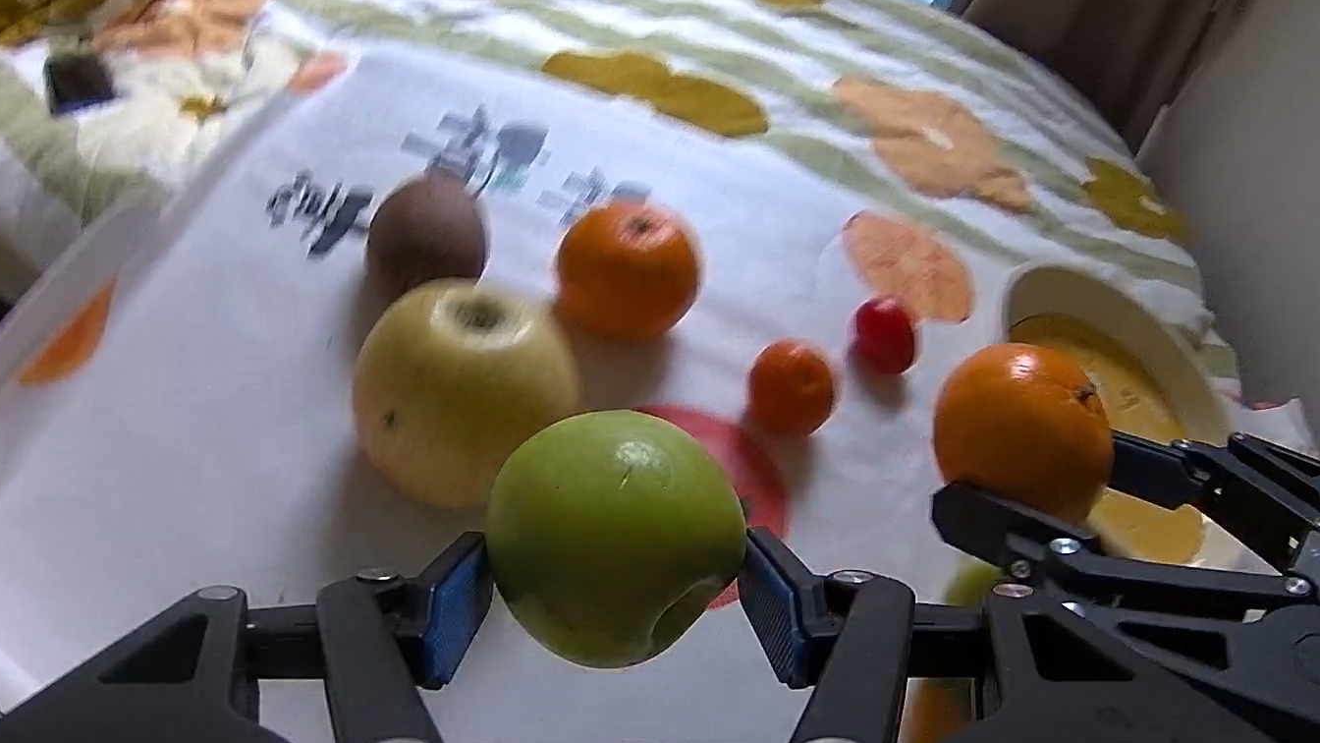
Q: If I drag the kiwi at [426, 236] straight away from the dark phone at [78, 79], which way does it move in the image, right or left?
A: right
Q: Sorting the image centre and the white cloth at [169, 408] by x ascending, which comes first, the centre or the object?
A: the object
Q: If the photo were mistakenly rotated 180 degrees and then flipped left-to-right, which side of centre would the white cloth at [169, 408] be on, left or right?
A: left
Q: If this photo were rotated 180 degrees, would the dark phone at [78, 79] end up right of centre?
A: yes
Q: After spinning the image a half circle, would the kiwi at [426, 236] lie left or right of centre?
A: right
